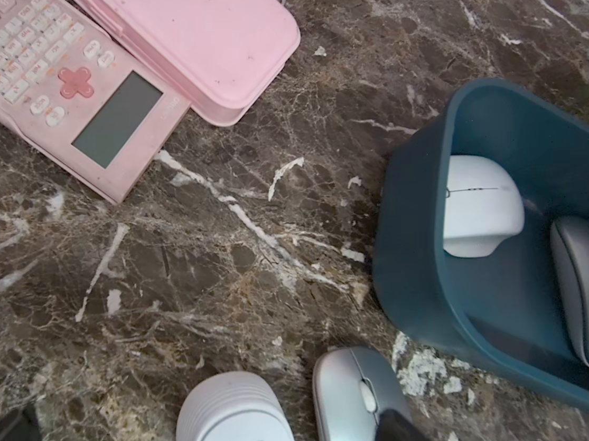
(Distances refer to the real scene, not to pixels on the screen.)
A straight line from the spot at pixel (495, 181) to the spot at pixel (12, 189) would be 312mm long.
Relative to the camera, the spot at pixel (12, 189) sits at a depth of 163mm.
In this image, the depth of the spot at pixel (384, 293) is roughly 243mm.
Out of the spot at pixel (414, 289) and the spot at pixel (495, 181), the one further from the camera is the spot at pixel (495, 181).
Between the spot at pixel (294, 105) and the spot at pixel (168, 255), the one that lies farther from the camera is the spot at pixel (294, 105).
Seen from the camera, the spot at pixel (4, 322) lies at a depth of 147mm.
